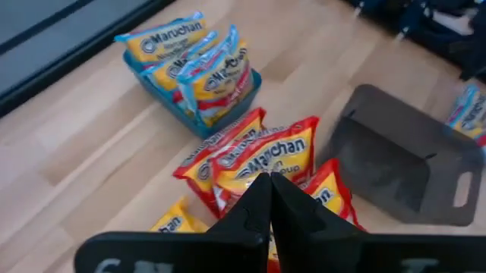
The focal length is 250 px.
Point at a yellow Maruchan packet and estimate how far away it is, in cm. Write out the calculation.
Location: (156, 44)
Opposite edges: (129, 51), (205, 28)
Apparent span = sqrt((205 - 129)^2 + (51 - 28)^2) = 79 px
Physical span: about 11.8 cm
Distance = focal length * physical span / apparent span = 250 * 11.8 / 79 = 37.3 cm
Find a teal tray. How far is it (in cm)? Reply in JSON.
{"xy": [203, 131], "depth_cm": 34.0}
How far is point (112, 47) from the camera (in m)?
0.443
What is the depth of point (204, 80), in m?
0.289
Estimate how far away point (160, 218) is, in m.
0.337
